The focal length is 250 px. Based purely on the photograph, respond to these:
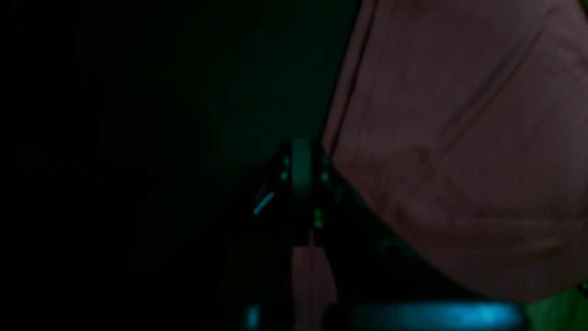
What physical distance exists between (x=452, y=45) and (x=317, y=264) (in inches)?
7.75

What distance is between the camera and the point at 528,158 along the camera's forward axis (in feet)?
0.773

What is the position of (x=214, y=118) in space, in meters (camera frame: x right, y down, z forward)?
(-0.047, -0.028, 0.140)

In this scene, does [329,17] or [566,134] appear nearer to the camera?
[329,17]

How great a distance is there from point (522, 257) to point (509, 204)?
5.2 centimetres

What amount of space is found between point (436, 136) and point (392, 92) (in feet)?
0.175

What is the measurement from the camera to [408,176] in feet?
0.606

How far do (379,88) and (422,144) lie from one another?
56 mm

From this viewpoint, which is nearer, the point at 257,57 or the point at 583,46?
the point at 257,57

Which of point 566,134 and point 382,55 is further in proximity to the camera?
point 566,134

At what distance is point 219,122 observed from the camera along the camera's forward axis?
14.1cm

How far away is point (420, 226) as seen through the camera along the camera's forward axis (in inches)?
7.45

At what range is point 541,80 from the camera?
0.237m

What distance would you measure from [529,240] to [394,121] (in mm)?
192

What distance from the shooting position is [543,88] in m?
0.238

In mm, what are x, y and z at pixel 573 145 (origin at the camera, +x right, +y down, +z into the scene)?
(291, -24, 258)

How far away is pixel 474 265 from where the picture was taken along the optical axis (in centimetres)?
20.8

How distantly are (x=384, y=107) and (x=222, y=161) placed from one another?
4.55 inches

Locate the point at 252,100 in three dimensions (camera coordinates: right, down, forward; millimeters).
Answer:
(-27, -39, 145)

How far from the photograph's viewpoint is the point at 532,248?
0.236 m

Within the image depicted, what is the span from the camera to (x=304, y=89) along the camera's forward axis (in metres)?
0.155
